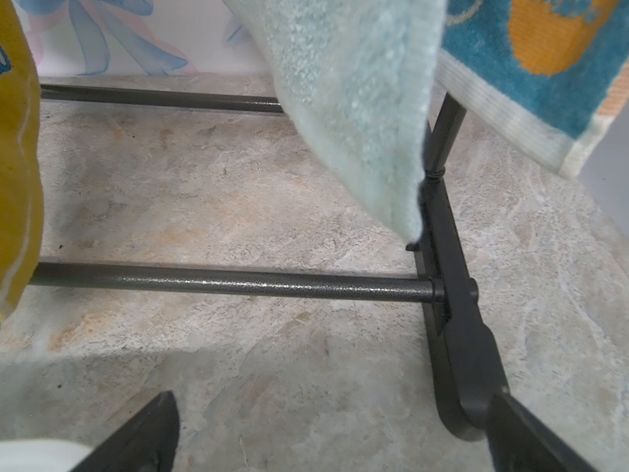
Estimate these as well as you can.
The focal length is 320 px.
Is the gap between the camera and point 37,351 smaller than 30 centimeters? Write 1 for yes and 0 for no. 1
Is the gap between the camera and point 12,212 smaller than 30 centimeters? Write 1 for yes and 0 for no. 1
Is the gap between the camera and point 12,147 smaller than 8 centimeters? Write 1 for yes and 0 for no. 0
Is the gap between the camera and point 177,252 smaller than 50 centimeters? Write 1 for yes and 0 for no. 1
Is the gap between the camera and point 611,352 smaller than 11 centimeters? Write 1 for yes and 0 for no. 0
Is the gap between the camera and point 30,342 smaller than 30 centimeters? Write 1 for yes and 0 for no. 1
